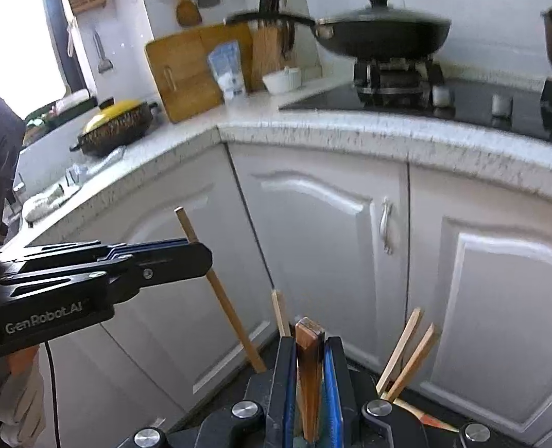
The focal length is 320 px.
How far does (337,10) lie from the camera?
885 mm

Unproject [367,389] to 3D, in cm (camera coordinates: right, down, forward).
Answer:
(2.7, 5.0, 8.4)

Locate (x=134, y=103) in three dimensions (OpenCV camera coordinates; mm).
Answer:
(-432, -378, 854)

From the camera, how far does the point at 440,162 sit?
0.365 meters

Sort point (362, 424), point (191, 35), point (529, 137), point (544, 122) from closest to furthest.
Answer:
point (362, 424), point (529, 137), point (544, 122), point (191, 35)

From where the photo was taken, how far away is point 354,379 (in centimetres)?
8.9

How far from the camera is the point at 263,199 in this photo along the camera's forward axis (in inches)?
29.59

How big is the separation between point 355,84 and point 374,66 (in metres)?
0.126

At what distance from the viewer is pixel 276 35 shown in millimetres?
844

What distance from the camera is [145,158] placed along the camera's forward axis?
0.615 m

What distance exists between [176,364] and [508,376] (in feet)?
2.685

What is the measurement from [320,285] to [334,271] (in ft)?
0.304

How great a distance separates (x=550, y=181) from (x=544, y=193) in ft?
0.058

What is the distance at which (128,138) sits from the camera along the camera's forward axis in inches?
33.13

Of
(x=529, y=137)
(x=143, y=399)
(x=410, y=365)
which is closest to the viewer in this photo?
(x=410, y=365)

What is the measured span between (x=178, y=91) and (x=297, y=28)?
1.461 feet

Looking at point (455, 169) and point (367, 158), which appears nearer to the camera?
point (455, 169)

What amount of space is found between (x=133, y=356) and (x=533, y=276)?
0.842m

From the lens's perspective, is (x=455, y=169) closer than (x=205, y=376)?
Yes

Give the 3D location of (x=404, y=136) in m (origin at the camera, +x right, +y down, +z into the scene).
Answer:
(0.166, -0.120, 0.385)

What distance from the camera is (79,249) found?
0.169 meters

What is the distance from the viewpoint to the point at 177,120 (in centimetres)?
88.7
